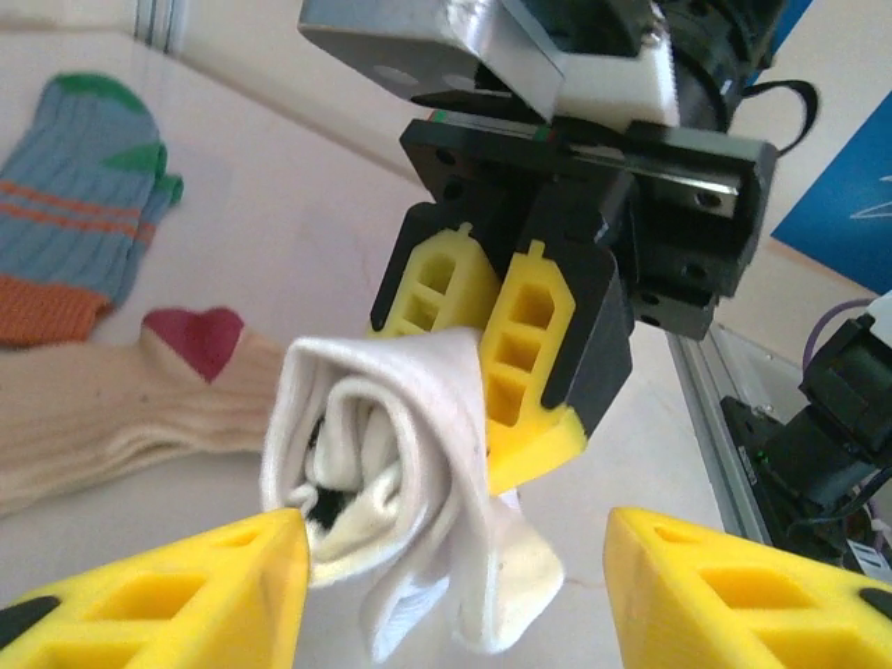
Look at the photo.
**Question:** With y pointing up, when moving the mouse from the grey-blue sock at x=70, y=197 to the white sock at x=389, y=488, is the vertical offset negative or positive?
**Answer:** Negative.

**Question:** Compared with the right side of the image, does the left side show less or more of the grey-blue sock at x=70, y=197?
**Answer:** More.

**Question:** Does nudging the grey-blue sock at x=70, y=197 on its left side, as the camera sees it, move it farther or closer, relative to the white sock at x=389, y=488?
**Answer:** Closer.

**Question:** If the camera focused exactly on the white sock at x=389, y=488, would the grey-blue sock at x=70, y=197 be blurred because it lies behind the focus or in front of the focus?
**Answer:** Behind the focus.

